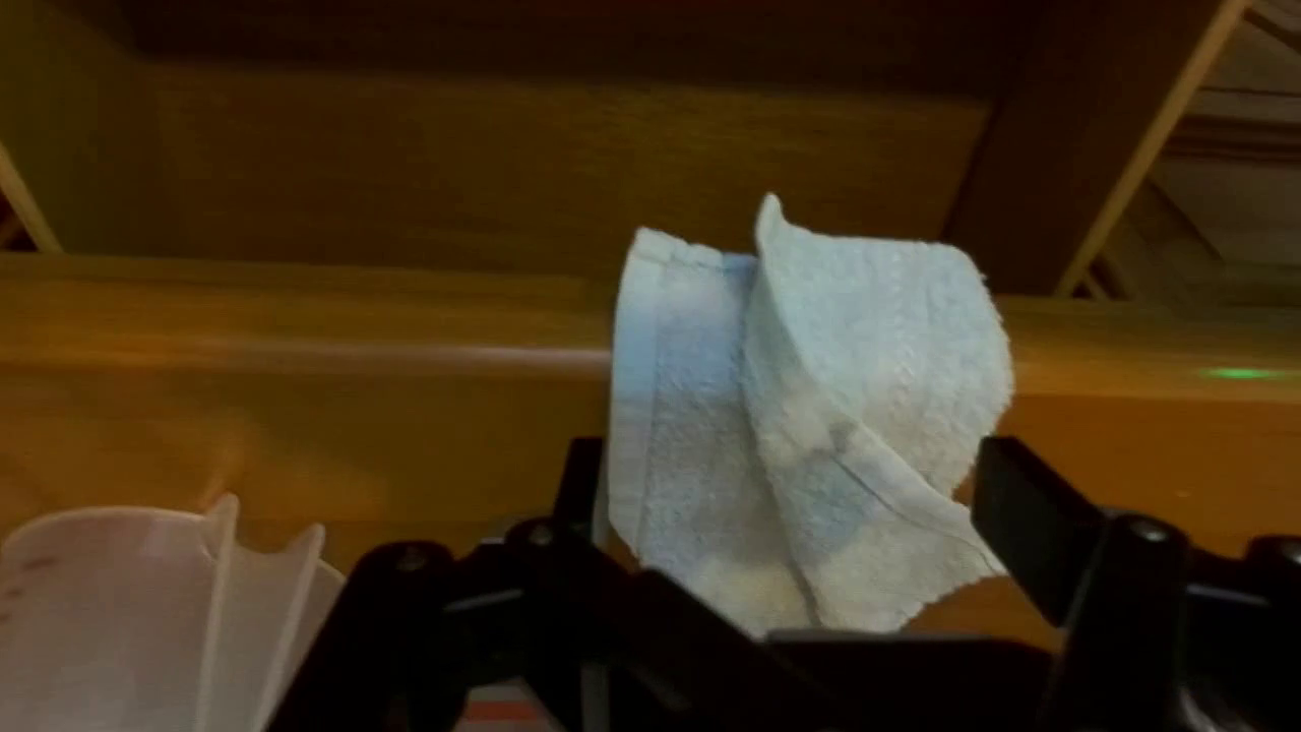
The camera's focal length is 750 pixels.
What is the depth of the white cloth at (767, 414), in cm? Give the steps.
Actual size: about 12.4 cm
Opposite edges: (612, 407), (994, 426)
Apparent size = sqrt((994 - 612)^2 + (426 - 407)^2) = 382 px
Distance from the camera = focal length * actual size / apparent size = 750 * 12.4 / 382 = 24.3 cm
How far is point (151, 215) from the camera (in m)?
0.428
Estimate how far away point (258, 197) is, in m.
0.456
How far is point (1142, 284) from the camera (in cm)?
37.2
